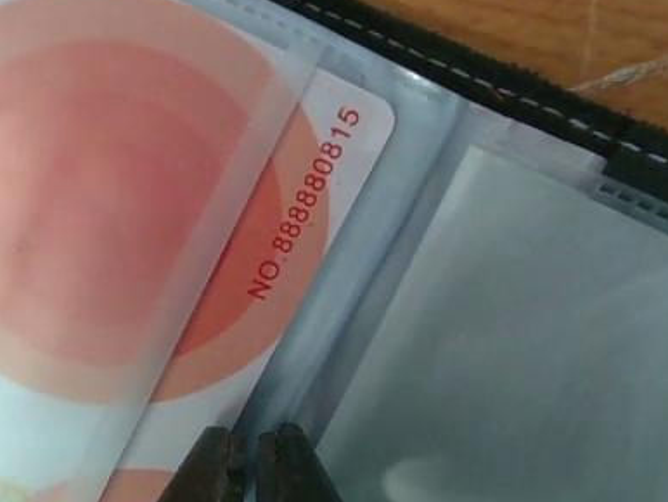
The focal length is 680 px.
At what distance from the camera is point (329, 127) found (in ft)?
0.262

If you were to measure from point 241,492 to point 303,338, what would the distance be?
0.79 inches

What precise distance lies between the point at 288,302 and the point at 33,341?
0.034 metres

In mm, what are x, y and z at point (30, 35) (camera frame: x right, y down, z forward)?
(-36, -26, 77)

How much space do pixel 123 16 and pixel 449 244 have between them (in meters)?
0.046

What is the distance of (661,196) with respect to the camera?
78 millimetres

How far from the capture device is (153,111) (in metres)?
0.078

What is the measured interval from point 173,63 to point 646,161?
54 mm

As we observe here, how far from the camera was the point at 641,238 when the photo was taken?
0.078 m

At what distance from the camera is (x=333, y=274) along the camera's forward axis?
0.275 ft

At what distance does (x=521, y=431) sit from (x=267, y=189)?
40 mm

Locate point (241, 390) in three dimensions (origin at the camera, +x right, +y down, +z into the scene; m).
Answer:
(-0.012, 0.018, 0.088)

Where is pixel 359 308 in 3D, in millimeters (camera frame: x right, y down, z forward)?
(3, 7, 84)

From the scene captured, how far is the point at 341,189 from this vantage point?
8.2 centimetres

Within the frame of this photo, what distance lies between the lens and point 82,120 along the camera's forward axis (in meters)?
0.078

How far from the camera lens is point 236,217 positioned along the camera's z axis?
82 millimetres

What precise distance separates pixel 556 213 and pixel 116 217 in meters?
0.051

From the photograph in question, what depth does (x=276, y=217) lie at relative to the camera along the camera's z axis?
0.082 meters
